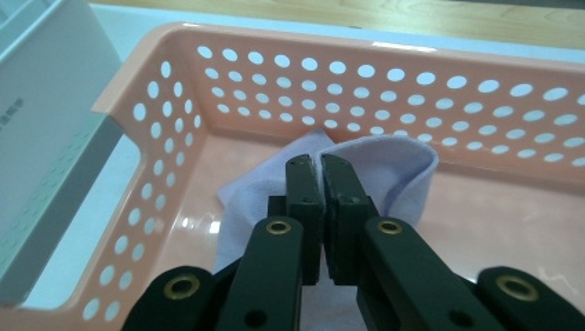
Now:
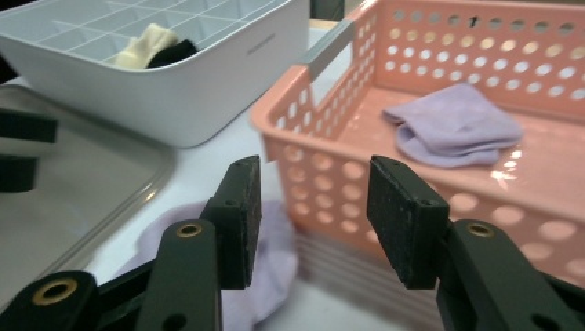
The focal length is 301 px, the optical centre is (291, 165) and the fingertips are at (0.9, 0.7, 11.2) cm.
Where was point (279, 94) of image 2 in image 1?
out of view
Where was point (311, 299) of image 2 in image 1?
out of view
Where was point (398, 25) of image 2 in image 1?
[210, 64]
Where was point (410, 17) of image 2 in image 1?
[223, 55]
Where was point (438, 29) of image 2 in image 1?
[266, 71]
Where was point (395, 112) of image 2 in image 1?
[223, 195]
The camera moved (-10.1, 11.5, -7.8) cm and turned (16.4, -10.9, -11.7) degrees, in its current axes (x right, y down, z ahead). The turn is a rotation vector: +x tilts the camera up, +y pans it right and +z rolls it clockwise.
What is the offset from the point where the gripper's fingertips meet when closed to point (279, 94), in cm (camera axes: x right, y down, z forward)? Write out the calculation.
Same point in image 1: out of view, so can't triangulate
Depth by eye ≈ 16.2 cm
Right of the camera = (x - centre x) * depth / focal length = (279 - 291) * 16.2 / 301 = -0.6 cm
Down from the camera = (y - centre y) * depth / focal length = (94 - 165) * 16.2 / 301 = -3.8 cm
Offset = (right, down, depth) - fingertips = (-0.6, -3.8, 16.2) - (0.9, 0.7, 11.2) = (-1.5, -4.5, 5.0) cm
Would the fingertips close on that exact spot? no
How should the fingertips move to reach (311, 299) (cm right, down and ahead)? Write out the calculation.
Same point in image 1: out of view, so can't triangulate
Depth by eye ≈ 16.2 cm
Right of the camera = (x - centre x) * depth / focal length = (311 - 291) * 16.2 / 301 = 1.1 cm
Down from the camera = (y - centre y) * depth / focal length = (299 - 165) * 16.2 / 301 = 7.2 cm
Offset = (right, down, depth) - fingertips = (1.1, 7.2, 16.2) - (0.9, 0.7, 11.2) = (0.2, 6.5, 5.0) cm
Would the fingertips close on that exact spot? no
